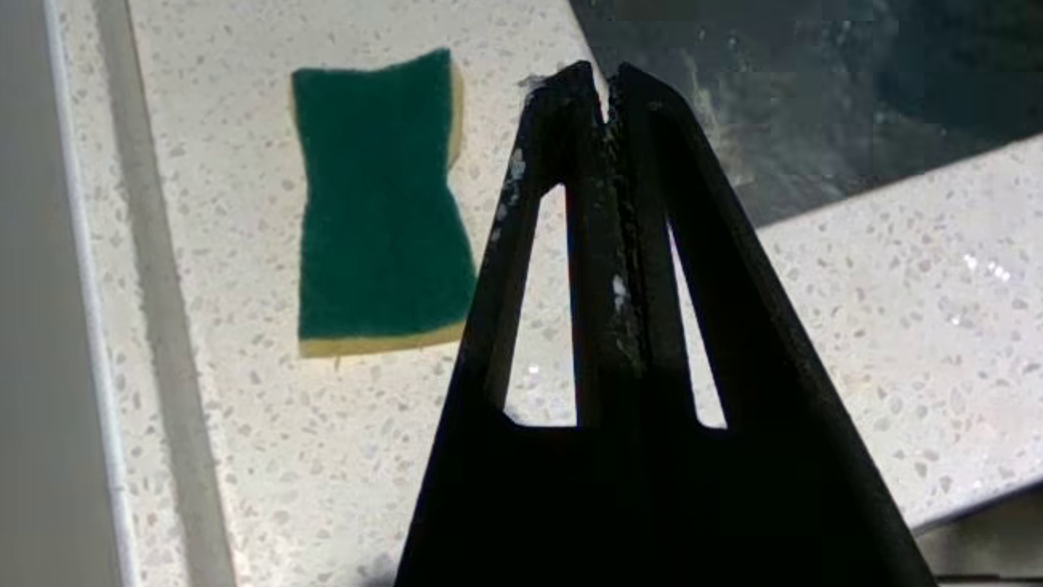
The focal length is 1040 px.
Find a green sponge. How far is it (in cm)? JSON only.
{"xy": [375, 117], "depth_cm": 35.1}
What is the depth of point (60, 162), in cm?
30.2
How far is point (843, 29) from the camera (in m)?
0.650
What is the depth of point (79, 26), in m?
0.328
